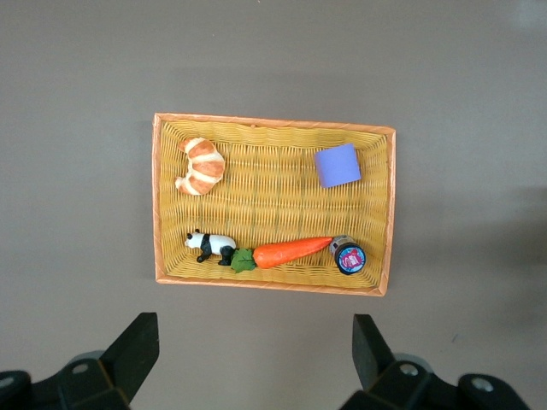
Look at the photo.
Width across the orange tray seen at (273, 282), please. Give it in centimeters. The width across the orange tray seen at (273, 282) works out to 27.8 cm.
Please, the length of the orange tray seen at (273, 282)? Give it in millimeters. The length of the orange tray seen at (273, 282) is about 399 mm.
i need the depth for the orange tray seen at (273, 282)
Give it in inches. In this image, the depth of the orange tray seen at (273, 282) is roughly 22.2 in.
